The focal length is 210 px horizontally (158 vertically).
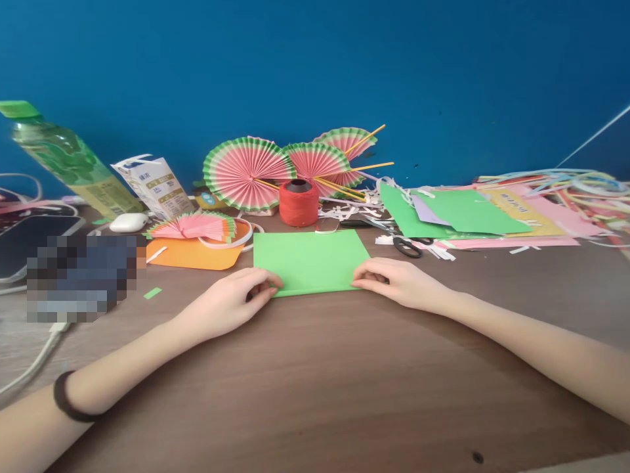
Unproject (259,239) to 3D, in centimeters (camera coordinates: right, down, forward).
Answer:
(-8.9, 0.7, 33.6)

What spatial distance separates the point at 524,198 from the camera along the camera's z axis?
45.1 centimetres

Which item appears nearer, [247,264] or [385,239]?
[247,264]

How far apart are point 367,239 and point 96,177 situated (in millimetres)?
437

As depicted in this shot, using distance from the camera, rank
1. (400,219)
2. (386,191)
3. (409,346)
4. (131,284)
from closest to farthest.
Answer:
1. (409,346)
2. (131,284)
3. (400,219)
4. (386,191)

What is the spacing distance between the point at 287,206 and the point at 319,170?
0.344 feet

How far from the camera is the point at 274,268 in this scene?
29.1 cm

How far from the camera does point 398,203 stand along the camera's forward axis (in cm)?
42.2

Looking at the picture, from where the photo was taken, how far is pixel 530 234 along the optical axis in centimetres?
37.3

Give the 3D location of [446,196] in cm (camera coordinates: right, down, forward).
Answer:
(27.9, -11.3, 45.6)

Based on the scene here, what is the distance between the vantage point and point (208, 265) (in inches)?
11.42

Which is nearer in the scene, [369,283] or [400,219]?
[369,283]

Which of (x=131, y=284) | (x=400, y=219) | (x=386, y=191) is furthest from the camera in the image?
(x=386, y=191)

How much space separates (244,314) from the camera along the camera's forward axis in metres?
0.21

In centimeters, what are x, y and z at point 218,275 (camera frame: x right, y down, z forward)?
(-13.4, 7.1, 28.5)

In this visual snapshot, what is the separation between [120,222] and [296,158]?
1.064 feet

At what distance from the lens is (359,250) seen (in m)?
0.33

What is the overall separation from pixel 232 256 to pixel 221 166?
0.606 ft

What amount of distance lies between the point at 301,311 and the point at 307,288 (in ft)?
0.12

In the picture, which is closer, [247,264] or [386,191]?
[247,264]

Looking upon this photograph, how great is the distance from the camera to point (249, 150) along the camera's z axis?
0.32 metres

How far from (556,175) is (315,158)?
21.24 inches

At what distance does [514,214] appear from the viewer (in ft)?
1.35
